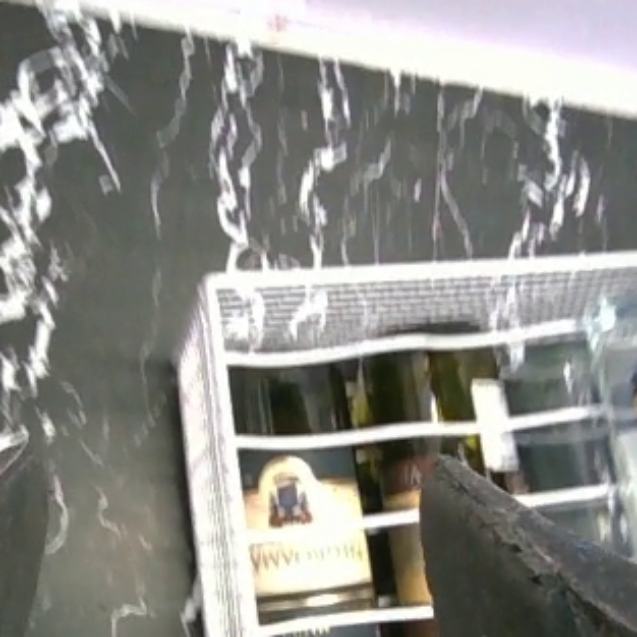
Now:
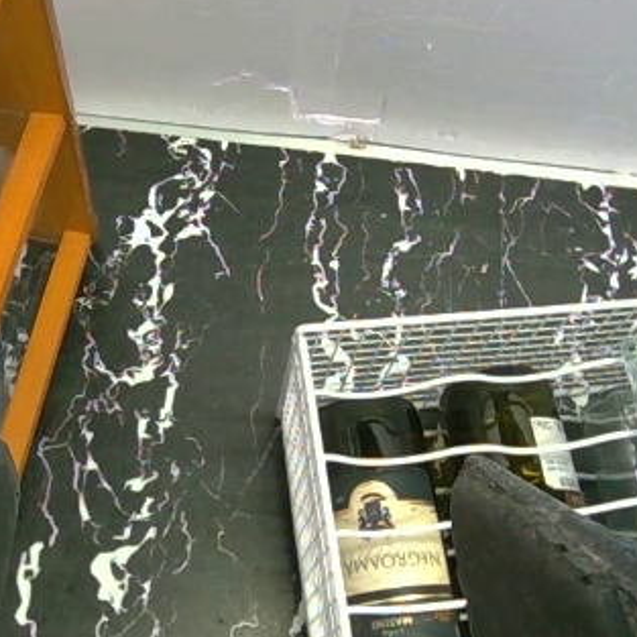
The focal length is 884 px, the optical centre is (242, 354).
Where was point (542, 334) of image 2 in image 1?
[495, 293]
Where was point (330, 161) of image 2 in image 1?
[244, 54]
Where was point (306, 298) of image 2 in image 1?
[210, 220]
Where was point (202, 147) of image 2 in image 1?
[89, 26]
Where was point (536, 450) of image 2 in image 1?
[477, 427]
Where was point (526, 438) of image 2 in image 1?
[466, 411]
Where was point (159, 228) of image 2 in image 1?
[34, 126]
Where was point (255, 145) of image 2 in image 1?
[155, 28]
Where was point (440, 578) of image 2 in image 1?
[362, 576]
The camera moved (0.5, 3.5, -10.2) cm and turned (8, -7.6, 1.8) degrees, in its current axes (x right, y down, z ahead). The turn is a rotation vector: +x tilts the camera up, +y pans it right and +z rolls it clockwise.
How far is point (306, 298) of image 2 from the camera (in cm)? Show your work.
Same point in image 1: (210, 220)
Lens distortion: small
Without the rotation = (210, 220) rotated by (-8, 7.6, -1.8) degrees = (325, 344)
Shift in y = 344 - 298 = 46 px
Pixels from centre = 344 - 354 = -10 px
Depth = (focal length * move down - pixels from centre * move ahead) / shift = (884 * 3.5 - (-10) * (-10.2)) / 46 = (3094 - 102) / 46 = 2992 / 46 = 65.0 cm
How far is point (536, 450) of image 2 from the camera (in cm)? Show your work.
Same point in image 1: (477, 427)
Lens distortion: small
Without the rotation = (477, 427) rotated by (-8, 7.6, -1.8) degrees = (619, 550)
Shift in y = 550 - 450 = 100 px
Pixels from centre = 550 - 354 = 196 px
Depth = (focal length * move down - pixels from centre * move ahead) / shift = (884 * 3.5 - 196 * (-10.2)) / 100 = (3094 - (-1999.2)) / 100 = 5093.2 / 100 = 50.9 cm
